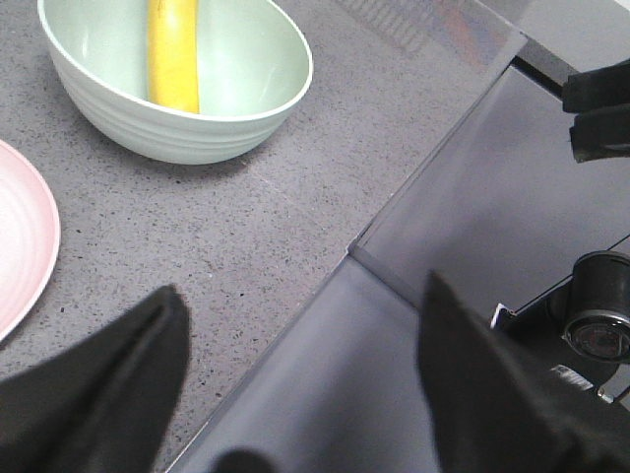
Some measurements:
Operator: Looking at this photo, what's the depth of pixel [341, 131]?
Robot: 51.0 cm
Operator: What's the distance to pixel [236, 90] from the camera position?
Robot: 44.9 cm
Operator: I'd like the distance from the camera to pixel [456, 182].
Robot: 109.9 cm
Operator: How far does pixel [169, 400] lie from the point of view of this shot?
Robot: 10.2 cm
